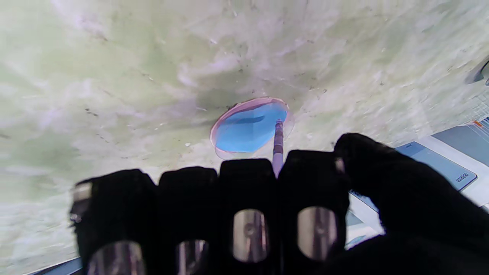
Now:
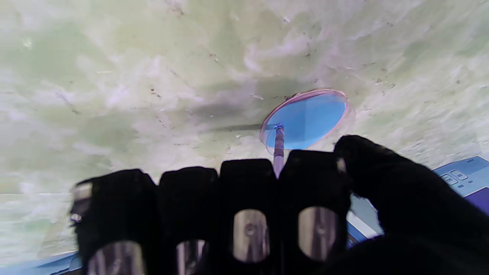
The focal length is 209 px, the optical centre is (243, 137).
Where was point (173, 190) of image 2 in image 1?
on the gripper
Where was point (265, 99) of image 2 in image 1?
[208, 110]
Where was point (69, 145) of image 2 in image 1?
[2, 169]
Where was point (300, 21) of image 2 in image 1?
[226, 42]
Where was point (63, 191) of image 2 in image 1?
[4, 215]
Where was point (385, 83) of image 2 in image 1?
[317, 89]
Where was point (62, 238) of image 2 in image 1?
[11, 262]
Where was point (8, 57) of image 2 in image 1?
out of view
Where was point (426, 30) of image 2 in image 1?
[344, 44]
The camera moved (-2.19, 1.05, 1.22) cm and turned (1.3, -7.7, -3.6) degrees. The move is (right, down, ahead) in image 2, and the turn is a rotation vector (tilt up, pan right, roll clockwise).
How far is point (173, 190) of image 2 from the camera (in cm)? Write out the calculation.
Match in image 1: it moves with the camera, so can't triangulate
Depth by eye ≈ 6.3 cm
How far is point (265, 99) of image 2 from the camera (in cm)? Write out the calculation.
Match in image 1: (208, 110)
Lens distortion: small
Corrected for the turn = (208, 110) rotated by (-1.3, 7.7, 3.6) degrees = (238, 114)
Parallax in x = 238 - 265 = -27 px
Pixels from centre = 238 - 243 = -5 px
Depth = (focal length · move right - pixels from centre · move ahead) / parallax = (209 · (-2.19) - (-5) · 1.22) / (-27) = (-457.71 - (-6.1)) / (-27) = -451.61 / (-27) = 16.7 cm
